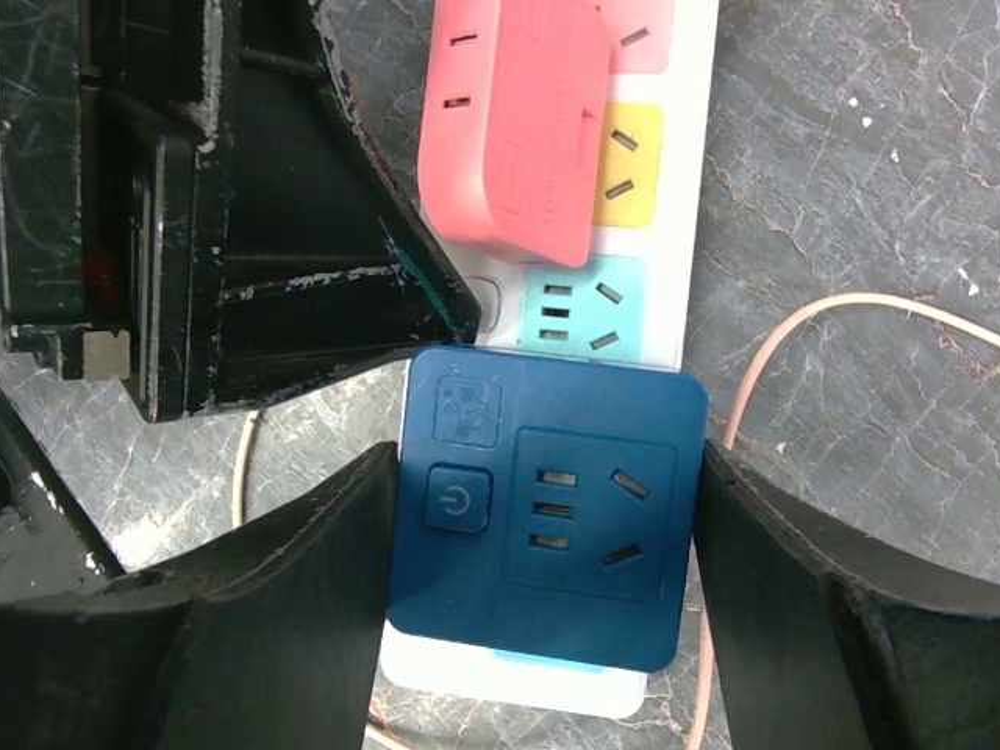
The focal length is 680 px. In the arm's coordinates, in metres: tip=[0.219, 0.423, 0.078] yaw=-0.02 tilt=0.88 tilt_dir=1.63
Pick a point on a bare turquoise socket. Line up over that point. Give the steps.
Bare turquoise socket: pixel (583, 313)
Going straight down, the gripper lands at: (545, 453)
Offset right in the image ≈ 0.006 m
Offset up in the image ≈ 0.034 m
Image right, in the arm's axes = (cos(yaw), sin(yaw)) = (cos(-0.02), sin(-0.02)) = (1.000, -0.020)
Image up, in the arm's axes = (-sin(yaw), cos(yaw)) = (0.020, 1.000)
Move = offset right * image right + offset up * image up = 0.006 * (1.000, -0.020) + 0.034 * (0.020, 1.000) = (0.007, 0.034) m
Goal = tip + move = (0.219, 0.423) + (0.007, 0.034) = (0.226, 0.457) m
Length of the move = sqrt(0.007^2 + 0.034^2) = 0.035 m
Already lined up (within 0.02 m)? 0.035 >= 0.02, so no
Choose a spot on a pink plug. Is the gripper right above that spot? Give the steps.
Pink plug: pixel (511, 127)
Going straight down, the gripper lands at: (545, 453)
Offset right in the image ≈ -0.006 m
Offset up in the image ≈ 0.069 m
Image right, in the arm's axes = (cos(yaw), sin(yaw)) = (cos(-0.02), sin(-0.02)) = (1.000, -0.020)
Image up, in the arm's axes = (-sin(yaw), cos(yaw)) = (0.020, 1.000)
Move = offset right * image right + offset up * image up = -0.006 * (1.000, -0.020) + 0.069 * (0.020, 1.000) = (-0.005, 0.069) m
Goal = tip + move = (0.219, 0.423) + (-0.005, 0.069) = (0.214, 0.492) m
Length of the move = sqrt((-0.005)^2 + 0.069^2) = 0.069 m
Lined up (within 0.02 m)? 0.069 >= 0.02, so no
